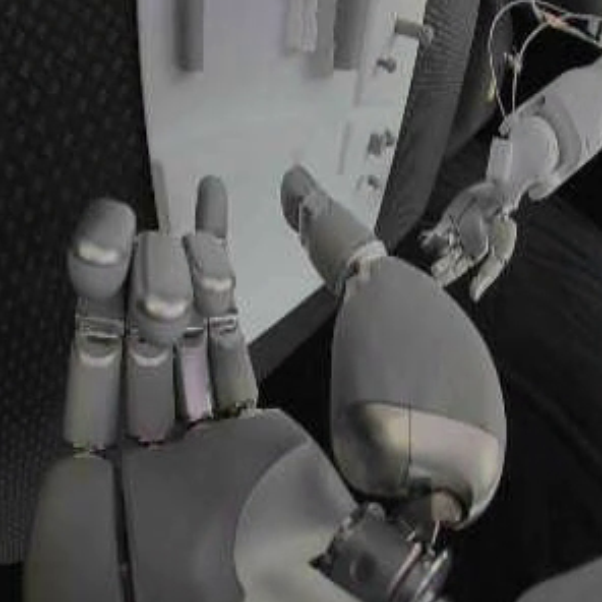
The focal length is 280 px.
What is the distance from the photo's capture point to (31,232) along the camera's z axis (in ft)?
0.332

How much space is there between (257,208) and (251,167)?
0.036m

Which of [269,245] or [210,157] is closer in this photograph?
[210,157]

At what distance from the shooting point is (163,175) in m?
0.150

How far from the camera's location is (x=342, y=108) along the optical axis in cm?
25.1

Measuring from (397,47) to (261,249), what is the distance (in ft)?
0.868

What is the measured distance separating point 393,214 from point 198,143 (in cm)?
48.8

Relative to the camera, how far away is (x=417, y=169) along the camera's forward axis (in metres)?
0.556

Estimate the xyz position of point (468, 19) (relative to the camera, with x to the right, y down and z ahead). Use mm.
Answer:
(415, -493, 430)

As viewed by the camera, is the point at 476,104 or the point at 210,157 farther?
the point at 476,104

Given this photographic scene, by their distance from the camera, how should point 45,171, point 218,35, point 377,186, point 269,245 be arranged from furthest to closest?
point 377,186, point 269,245, point 218,35, point 45,171

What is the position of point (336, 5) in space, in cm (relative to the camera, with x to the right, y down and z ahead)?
(3.5, -17.9, 15.8)

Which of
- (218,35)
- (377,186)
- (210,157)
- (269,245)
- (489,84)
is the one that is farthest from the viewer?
(489,84)

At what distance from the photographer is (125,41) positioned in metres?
0.094

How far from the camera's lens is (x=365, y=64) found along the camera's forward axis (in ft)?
0.785

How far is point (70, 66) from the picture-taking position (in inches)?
3.12

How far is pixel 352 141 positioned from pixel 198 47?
22.3 centimetres

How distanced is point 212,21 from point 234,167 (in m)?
0.089

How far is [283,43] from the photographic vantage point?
164 mm

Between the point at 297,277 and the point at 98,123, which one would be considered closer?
the point at 98,123

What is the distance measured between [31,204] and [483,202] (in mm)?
509

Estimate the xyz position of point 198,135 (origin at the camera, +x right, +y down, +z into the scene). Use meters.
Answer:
(-0.066, -0.087, 0.155)

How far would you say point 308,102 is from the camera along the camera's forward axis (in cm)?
21.3
